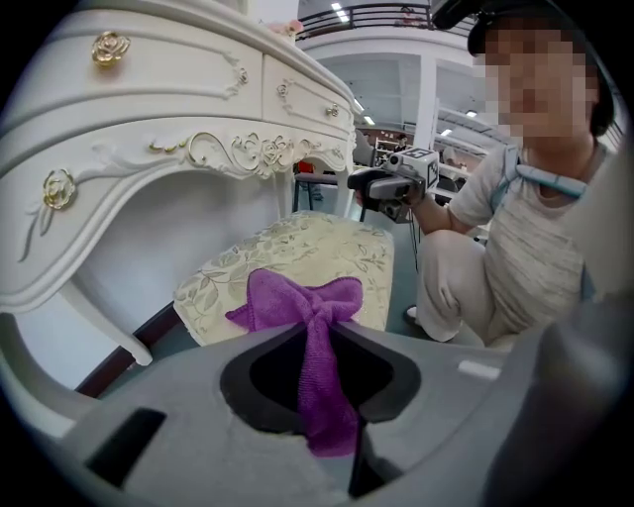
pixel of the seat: (317, 247)
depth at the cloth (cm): 12.2
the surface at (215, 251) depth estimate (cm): 60.1
